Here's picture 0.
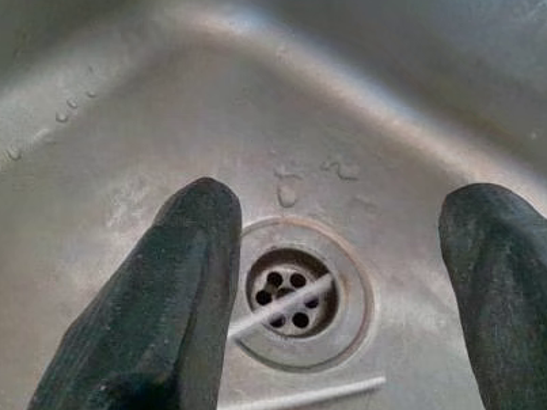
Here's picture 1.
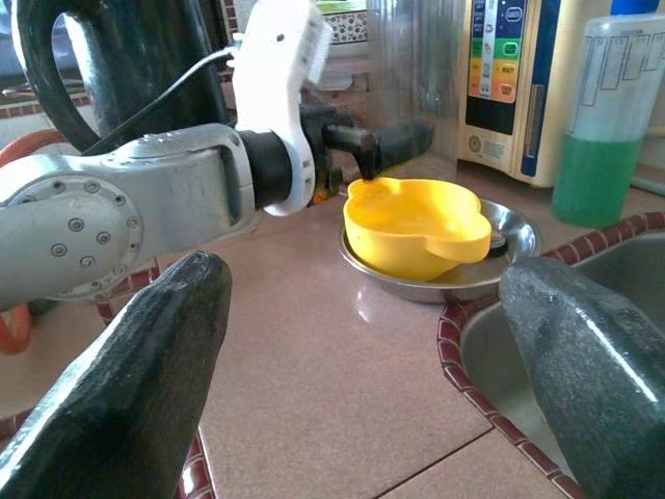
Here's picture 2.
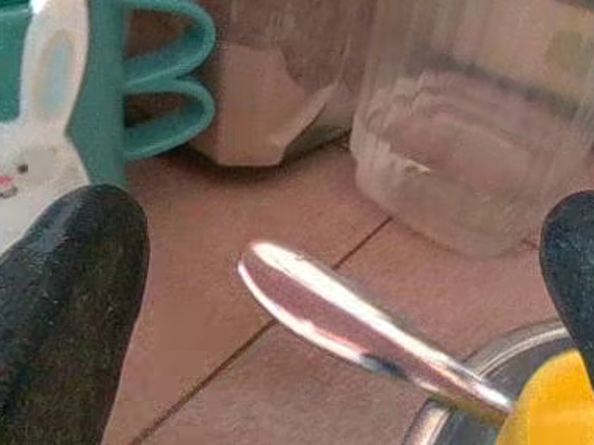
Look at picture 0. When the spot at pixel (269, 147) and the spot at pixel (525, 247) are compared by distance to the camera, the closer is the spot at pixel (525, 247).
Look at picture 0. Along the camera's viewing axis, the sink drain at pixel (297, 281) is 30.5 cm out.
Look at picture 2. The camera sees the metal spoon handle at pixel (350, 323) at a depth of 14.6 cm.
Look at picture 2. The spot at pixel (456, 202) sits 22.9 cm from the camera.
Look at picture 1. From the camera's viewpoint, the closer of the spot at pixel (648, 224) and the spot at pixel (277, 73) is the spot at pixel (277, 73).
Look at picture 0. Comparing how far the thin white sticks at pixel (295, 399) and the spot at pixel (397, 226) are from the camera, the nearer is the thin white sticks at pixel (295, 399).
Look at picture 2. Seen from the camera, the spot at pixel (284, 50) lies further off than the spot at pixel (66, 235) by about 12.7 cm.
